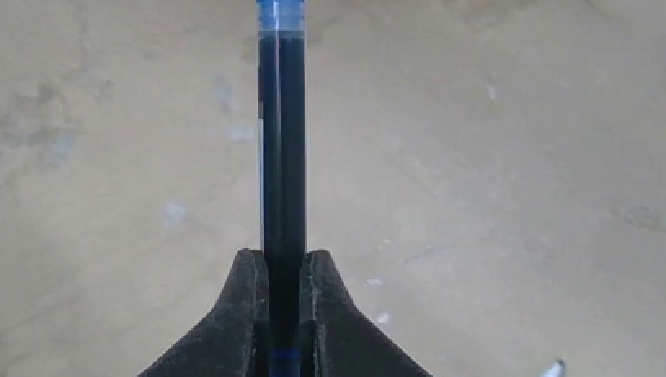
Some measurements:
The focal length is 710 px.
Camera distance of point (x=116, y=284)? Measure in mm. 430 mm
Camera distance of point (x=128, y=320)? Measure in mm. 418 mm
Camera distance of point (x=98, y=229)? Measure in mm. 451 mm
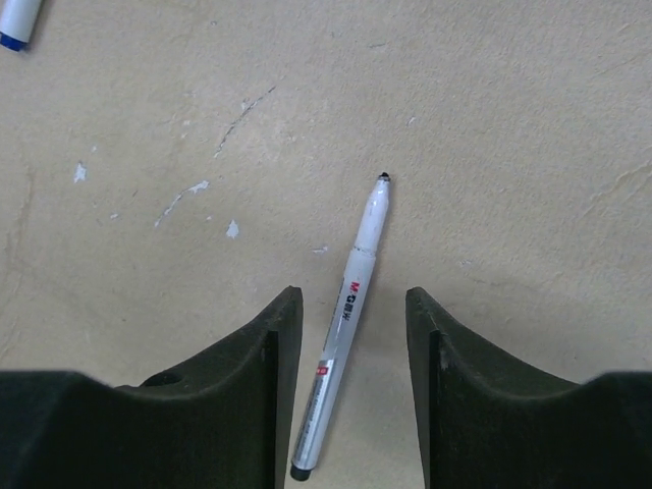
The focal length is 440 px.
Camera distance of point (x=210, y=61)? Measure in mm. 171 mm
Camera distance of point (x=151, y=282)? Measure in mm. 192 mm
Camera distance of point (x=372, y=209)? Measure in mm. 159 mm
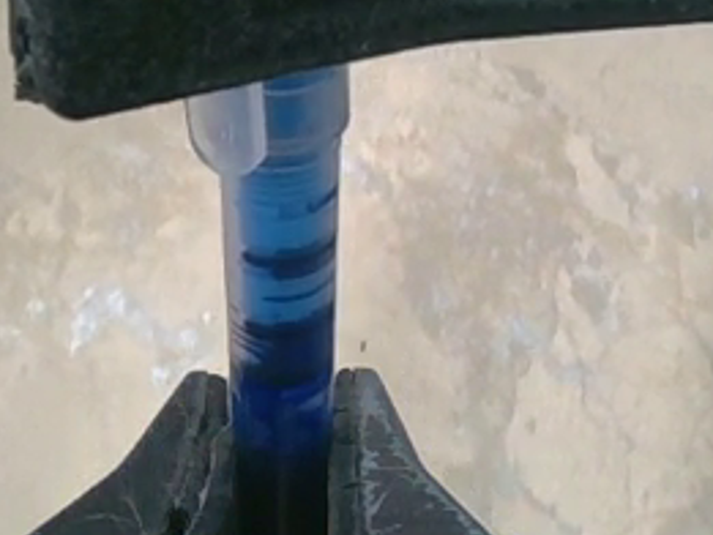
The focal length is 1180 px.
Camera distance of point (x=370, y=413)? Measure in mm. 122 mm
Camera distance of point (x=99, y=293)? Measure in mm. 471 mm
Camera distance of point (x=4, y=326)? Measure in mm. 460 mm
